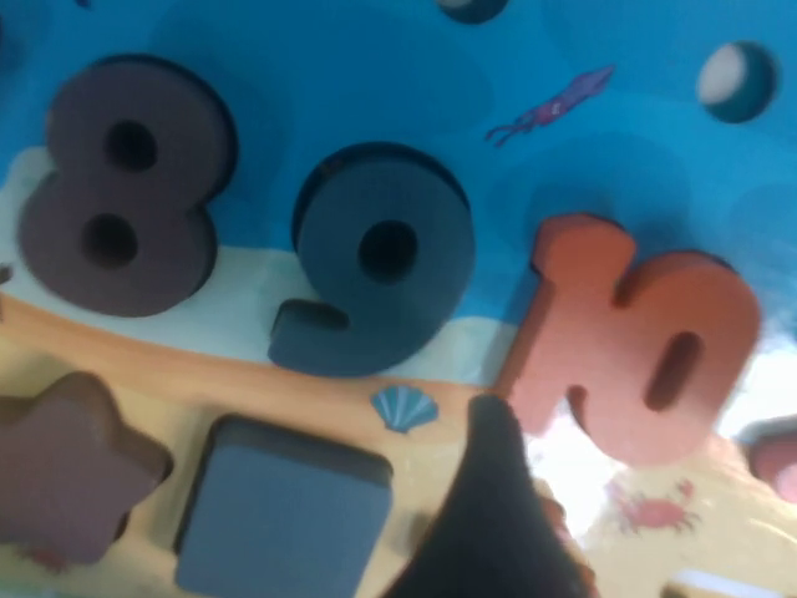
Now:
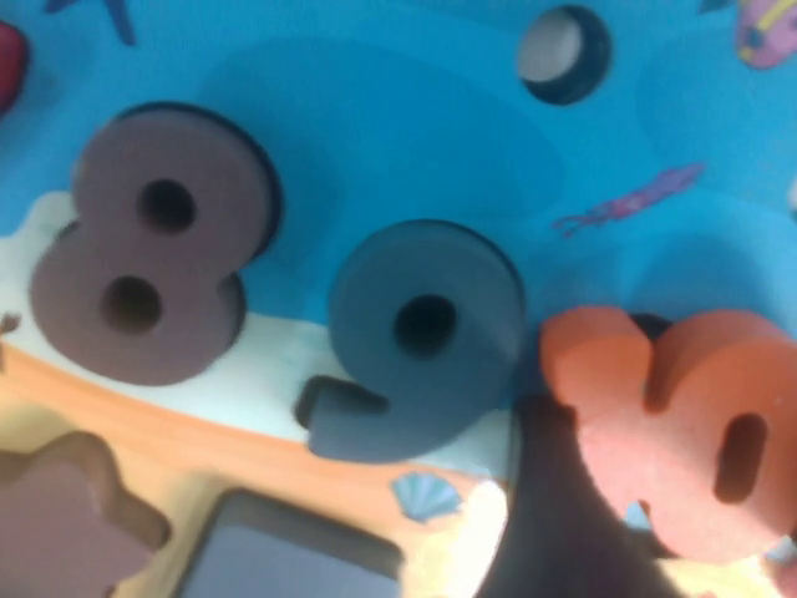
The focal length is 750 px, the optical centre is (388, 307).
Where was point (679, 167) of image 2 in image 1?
[592, 71]
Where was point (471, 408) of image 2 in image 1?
[429, 312]
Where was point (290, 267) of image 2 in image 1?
[252, 199]
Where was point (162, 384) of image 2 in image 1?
[146, 315]
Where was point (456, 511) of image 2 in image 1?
[434, 419]
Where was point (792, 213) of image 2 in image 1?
[703, 106]
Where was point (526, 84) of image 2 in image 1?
[444, 9]
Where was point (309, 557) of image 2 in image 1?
[299, 469]
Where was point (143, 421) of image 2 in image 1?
[135, 358]
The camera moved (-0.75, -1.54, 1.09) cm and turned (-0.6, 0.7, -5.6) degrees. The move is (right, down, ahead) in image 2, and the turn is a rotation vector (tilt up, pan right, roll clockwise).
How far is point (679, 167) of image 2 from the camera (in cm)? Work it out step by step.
Match in image 1: (592, 71)
Lens distortion: small
With the camera's turn undone = (592, 71) rotated by (0.6, -0.7, 5.6) degrees = (605, 84)
Parallax in y = 84 - 167 = -83 px
Pixels from centre = 84 - 307 = -223 px
Depth = (focal length · move down - pixels from centre · move ahead) / parallax = (750 · (-1.54) - (-223) · 1.09) / (-83) = (-1155 - (-243.07)) / (-83) = -911.93 / (-83) = 11.0 cm
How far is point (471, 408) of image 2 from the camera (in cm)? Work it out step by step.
Match in image 1: (429, 312)
Lens distortion: small
With the camera's turn undone = (429, 312) rotated by (0.6, -0.7, 5.6) degrees = (420, 308)
Parallax in y = 308 - 408 = -100 px
Pixels from centre = 308 - 307 = 1 px
Depth = (focal length · move down - pixels from centre · move ahead) / parallax = (750 · (-1.54) - 1 · 1.09) / (-100) = (-1155 - 1.09) / (-100) = -1156.09 / (-100) = 11.6 cm
